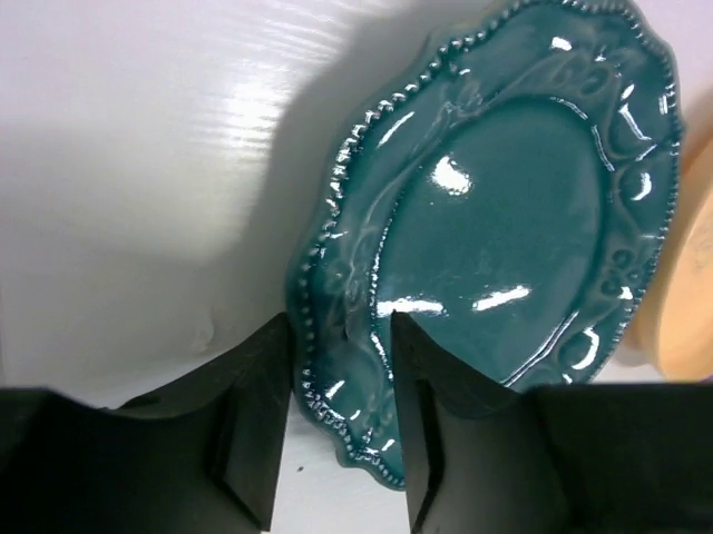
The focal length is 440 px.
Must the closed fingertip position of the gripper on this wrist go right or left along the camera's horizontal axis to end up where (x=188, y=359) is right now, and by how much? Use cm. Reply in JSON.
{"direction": "left", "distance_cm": 4.5}

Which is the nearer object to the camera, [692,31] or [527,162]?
[527,162]

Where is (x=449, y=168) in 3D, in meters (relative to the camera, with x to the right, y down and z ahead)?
(0.030, -0.034, 0.148)

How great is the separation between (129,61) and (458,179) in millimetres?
103

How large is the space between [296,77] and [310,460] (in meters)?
0.139

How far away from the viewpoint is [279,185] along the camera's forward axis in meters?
0.127

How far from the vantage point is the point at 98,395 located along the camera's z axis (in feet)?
0.399

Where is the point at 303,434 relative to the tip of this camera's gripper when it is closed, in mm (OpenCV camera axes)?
(-15, 45, 17)

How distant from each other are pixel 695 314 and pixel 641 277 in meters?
0.137

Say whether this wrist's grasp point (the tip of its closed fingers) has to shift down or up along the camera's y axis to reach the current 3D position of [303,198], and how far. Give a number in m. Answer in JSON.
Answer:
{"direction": "up", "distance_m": 0.039}

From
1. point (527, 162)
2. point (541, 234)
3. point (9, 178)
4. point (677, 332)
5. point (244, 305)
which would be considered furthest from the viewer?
point (677, 332)

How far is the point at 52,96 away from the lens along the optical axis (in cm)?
9.4

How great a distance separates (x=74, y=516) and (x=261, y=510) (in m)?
0.071

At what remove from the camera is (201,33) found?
104mm

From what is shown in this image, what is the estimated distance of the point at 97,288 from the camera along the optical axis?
0.366ft

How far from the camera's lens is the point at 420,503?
81mm

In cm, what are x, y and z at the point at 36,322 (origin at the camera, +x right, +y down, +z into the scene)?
(-8.1, 1.4, 10.7)

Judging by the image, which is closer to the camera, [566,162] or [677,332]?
[566,162]

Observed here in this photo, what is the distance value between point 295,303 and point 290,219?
2.7cm

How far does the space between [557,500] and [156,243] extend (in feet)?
0.360

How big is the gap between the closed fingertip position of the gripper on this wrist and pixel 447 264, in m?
0.046

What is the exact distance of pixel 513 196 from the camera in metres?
0.169

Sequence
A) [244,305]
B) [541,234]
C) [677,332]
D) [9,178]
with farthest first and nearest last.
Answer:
1. [677,332]
2. [541,234]
3. [244,305]
4. [9,178]

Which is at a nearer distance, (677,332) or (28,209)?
(28,209)

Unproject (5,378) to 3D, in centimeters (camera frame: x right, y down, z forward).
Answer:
(-9.0, 2.8, 10.9)

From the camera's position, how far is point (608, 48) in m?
0.148

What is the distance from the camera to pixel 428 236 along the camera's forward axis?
0.504 feet
